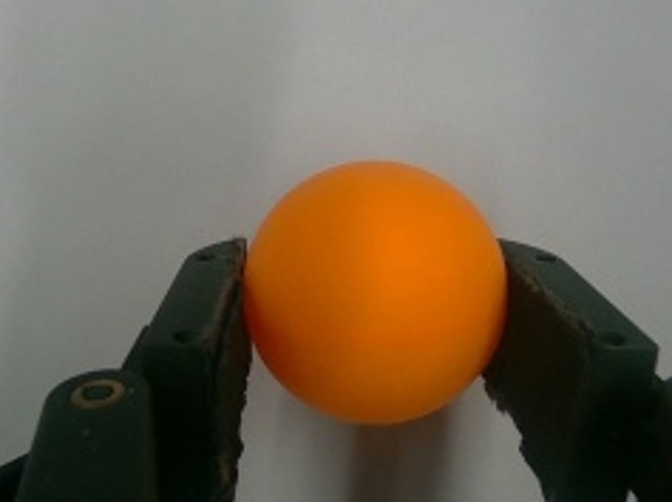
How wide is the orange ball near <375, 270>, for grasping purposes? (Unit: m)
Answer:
Approx. 0.035 meters.
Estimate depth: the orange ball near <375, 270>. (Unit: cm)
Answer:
Approx. 7.3 centimeters.
